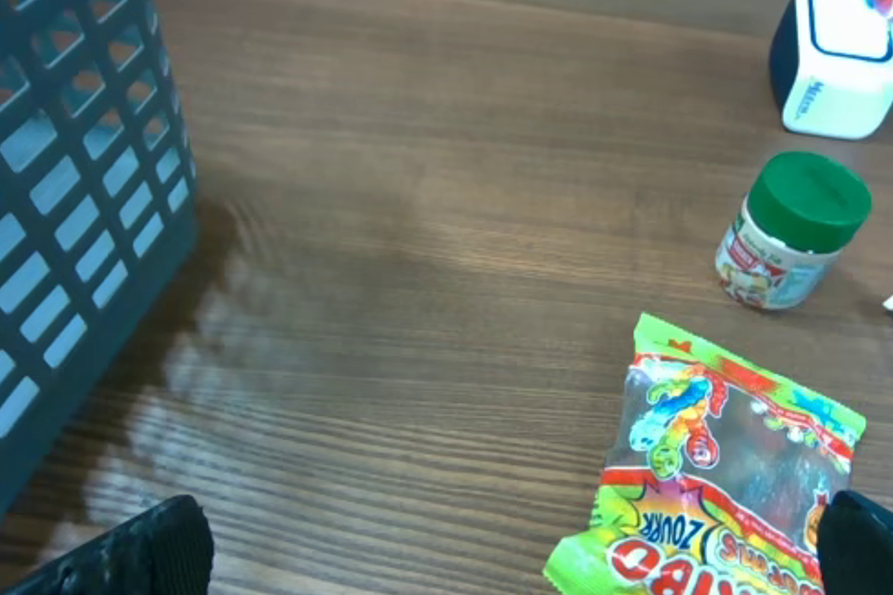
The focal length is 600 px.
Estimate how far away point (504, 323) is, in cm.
37.5
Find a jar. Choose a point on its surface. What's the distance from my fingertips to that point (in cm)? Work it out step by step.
Where the fingertips would meet: at (513, 526), depth ≈ 9.5 cm
Jar: at (806, 207), depth ≈ 34.1 cm
Ahead = object depth − fingertip depth = 34.1 − 9.5 = 24.6 cm
Right of the fingertips ≈ 16.7 cm
Down from the fingertips ≈ -9.7 cm
Total distance = √(ahead² + right² + down²) = √(24.6² + 16.7² + (-9.7)²) = 31.3 cm
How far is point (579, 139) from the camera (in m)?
0.50
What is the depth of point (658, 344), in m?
0.34
